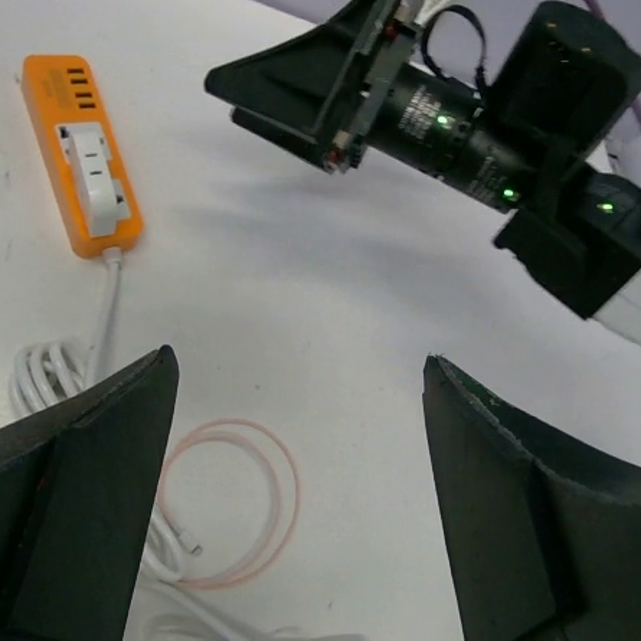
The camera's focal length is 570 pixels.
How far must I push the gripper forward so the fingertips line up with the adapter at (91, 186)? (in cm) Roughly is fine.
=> 23 cm
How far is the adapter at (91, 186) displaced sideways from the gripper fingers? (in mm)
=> 158 mm left
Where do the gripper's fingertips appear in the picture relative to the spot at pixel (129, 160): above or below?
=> below
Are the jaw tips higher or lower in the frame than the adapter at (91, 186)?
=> lower
